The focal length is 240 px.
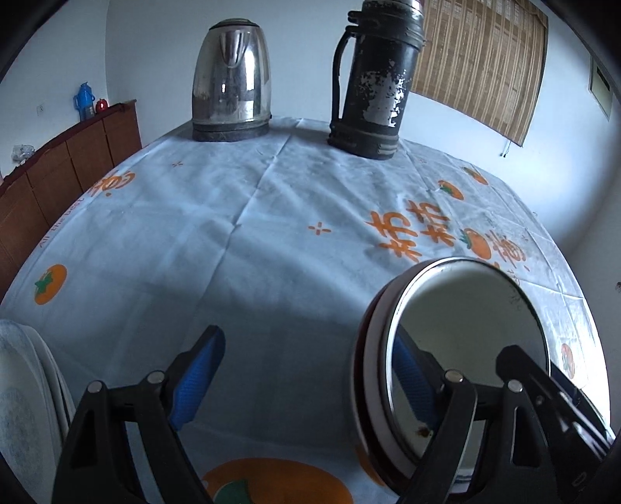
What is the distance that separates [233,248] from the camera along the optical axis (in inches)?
7.62

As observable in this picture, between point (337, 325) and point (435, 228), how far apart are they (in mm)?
184

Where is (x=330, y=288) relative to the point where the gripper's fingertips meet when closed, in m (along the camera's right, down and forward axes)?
(0.020, -0.017, 0.047)

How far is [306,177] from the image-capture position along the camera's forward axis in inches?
11.35

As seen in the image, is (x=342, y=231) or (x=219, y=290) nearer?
(x=219, y=290)

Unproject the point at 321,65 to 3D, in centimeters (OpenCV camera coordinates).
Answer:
(11.6, -129.2, 112.9)

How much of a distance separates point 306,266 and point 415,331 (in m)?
0.097

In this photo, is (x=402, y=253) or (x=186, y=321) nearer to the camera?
(x=186, y=321)

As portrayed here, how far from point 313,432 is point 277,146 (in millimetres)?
386

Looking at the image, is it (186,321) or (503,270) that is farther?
(503,270)

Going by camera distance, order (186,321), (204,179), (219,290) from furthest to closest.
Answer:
1. (204,179)
2. (219,290)
3. (186,321)

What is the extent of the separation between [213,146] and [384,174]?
28.3cm

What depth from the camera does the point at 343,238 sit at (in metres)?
0.216

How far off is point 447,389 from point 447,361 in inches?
3.42

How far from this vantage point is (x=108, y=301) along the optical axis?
14.1 centimetres

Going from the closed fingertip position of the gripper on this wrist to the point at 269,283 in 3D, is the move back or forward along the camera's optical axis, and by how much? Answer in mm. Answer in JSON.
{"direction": "forward", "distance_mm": 44}

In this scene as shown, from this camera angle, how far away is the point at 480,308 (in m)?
0.119

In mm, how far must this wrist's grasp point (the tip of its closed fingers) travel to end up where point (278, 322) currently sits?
28

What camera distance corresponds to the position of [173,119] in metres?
1.518

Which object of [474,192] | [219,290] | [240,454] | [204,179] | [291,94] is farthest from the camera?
[291,94]

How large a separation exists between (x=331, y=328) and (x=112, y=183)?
1.184 ft

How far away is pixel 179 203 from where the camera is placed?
22.9cm

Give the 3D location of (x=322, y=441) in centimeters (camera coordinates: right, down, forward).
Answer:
(1.1, 9.7, 10.5)

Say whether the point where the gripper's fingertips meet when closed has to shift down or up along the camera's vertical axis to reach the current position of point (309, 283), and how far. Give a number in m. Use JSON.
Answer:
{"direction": "up", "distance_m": 0.021}

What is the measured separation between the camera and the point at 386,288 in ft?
0.332

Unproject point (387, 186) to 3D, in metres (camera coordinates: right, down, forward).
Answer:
(0.116, -0.109, 0.301)

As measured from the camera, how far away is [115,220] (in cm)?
20.3
